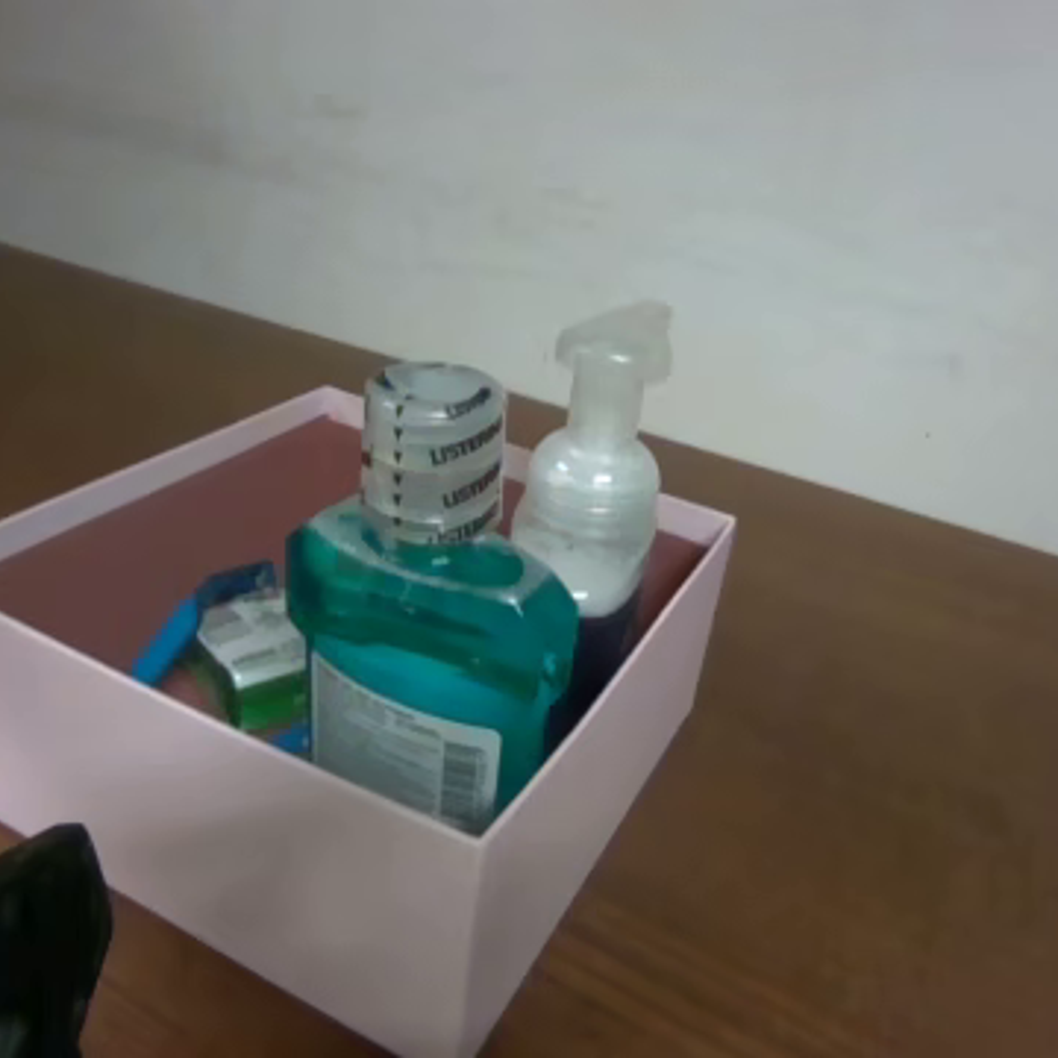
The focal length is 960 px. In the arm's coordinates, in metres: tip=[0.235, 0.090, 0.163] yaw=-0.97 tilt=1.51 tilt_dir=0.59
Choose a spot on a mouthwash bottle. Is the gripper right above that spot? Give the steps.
Mouthwash bottle: pixel (433, 615)
Spot straight below the gripper: below the picture
Error right in the picture: about -0.024 m
Error up in the picture: about 0.117 m
Picture right, in the arm's axes = (cos(yaw), sin(yaw)) = (cos(-0.97), sin(-0.97)) = (0.565, -0.825)
Picture up, in the arm's axes = (-sin(yaw), cos(yaw)) = (0.825, 0.565)
Move = error right * picture right + error up * picture up = -0.024 * (0.565, -0.825) + 0.117 * (0.825, 0.565) = (0.083, 0.086) m
Target = tip + move = (0.235, 0.090) + (0.083, 0.086) = (0.318, 0.176) m
Length of the move = sqrt(0.083^2 + 0.086^2) = 0.120 m
Lined up (within 0.02 m)? 0.120 >= 0.02, so no
